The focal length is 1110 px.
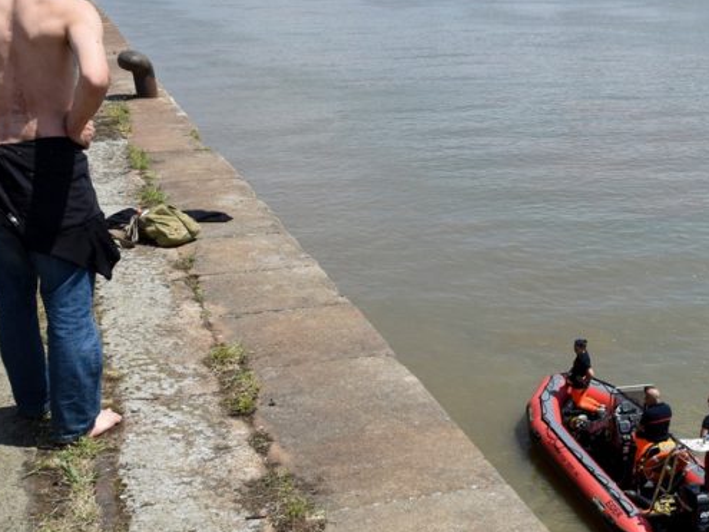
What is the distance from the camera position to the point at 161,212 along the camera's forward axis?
22.4 feet

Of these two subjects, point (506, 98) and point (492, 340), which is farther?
point (506, 98)

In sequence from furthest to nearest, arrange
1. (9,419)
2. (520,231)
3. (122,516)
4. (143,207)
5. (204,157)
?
(520,231) → (204,157) → (143,207) → (9,419) → (122,516)

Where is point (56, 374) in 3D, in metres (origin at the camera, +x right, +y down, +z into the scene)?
(-1.06, 0.39, 3.91)

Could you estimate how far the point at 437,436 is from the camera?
14.1ft

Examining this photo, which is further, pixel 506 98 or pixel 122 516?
pixel 506 98

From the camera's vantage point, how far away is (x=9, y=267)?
12.8 feet

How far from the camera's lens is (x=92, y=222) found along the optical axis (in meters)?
3.85

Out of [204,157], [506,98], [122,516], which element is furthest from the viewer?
[506,98]

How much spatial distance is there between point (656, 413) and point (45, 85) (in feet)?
14.9

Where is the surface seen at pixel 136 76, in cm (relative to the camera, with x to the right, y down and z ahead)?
(-258, -224, 1301)

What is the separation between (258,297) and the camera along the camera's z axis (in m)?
5.87

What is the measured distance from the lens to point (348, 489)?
153 inches

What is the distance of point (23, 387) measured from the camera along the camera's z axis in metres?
4.17

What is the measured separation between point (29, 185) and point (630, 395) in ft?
18.5

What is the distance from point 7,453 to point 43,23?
1.57 metres

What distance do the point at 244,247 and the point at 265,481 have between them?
302cm

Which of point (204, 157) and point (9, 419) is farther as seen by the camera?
point (204, 157)

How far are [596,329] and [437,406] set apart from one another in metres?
6.22

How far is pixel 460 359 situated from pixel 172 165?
2.98 metres

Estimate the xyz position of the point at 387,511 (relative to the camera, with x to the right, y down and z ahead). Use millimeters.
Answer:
(110, 826, 3767)

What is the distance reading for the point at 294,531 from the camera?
3.59m

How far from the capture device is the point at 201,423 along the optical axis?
4307mm
